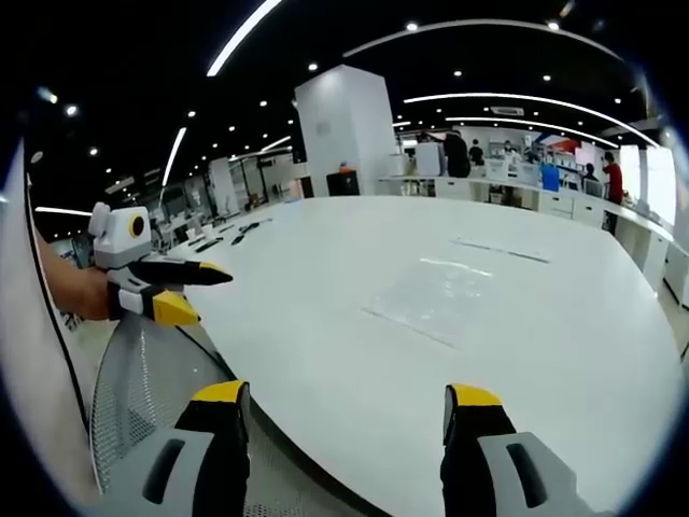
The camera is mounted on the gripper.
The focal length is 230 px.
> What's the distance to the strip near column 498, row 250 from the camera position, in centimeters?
48.2 centimeters
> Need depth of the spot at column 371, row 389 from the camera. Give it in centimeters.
23.5 centimeters
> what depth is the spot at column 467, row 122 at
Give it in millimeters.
4929 millimeters
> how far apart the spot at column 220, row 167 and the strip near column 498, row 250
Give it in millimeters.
6773 millimeters
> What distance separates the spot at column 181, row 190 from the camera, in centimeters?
480.5 centimeters
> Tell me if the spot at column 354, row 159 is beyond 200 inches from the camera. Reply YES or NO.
NO
